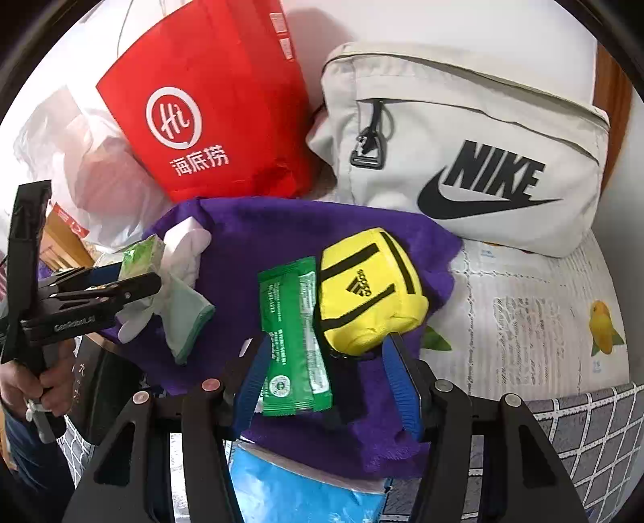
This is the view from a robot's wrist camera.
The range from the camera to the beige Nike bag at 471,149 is 6.0 inches.
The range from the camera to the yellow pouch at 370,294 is 6.8 inches.
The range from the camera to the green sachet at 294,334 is 7.1 inches.
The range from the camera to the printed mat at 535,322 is 6.2 inches.
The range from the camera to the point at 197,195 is 11.7 inches.
